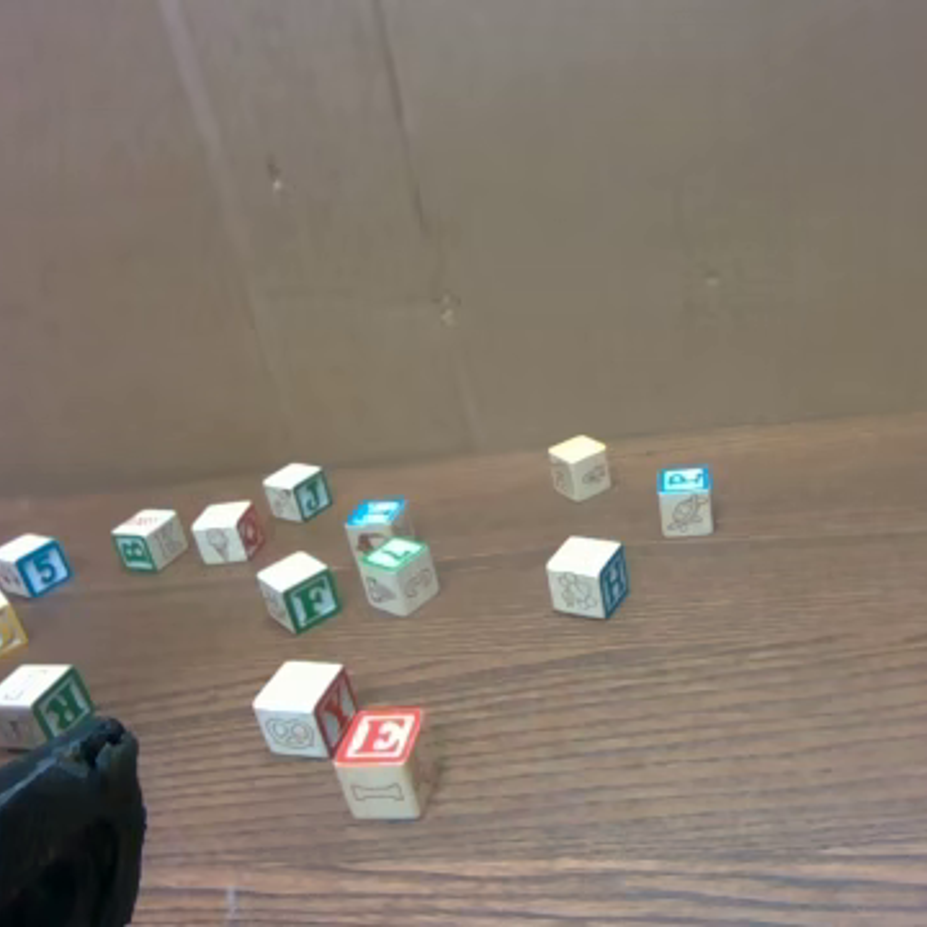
Pushing it away from the image centre, which direction does the pale wooden cube at column 307, row 696 go: left or right?
Left
Reading the photo right to left like a line of Arabic text, do you come to the pale wooden cube at column 307, row 696 after or before the photo's centre?
After
Suppose a half-photo thumbnail must exclude the green-faced cube at column 294, row 580. Which half, left or right, should it show?
Right
Is the green-faced cube at column 294, row 580 neither left of the centre nor in the exact middle of the photo?
No
